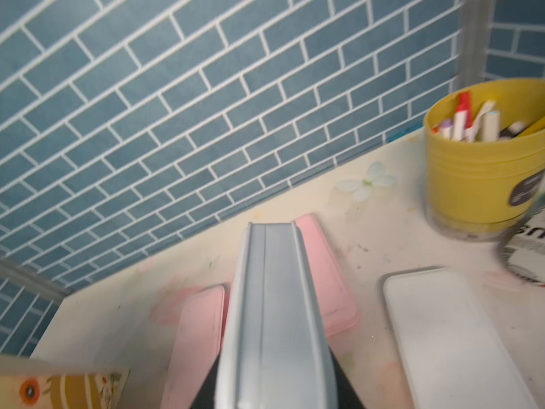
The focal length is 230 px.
Between the point at (215, 37) and the white case @ (449, 336), the lens is nearest to the white case @ (449, 336).
Measured from the camera, the point at (207, 84) is 0.46 m away.
distance from the white case @ (449, 336) to the point at (76, 241) is roughly 0.83 m
The distance from the camera to the point at (182, 161) is 0.55 m.
Of the point at (380, 377) and the point at (54, 150), the more remote from the camera is the point at (54, 150).
The z-distance from the camera to the point at (76, 241) is 0.63 m.
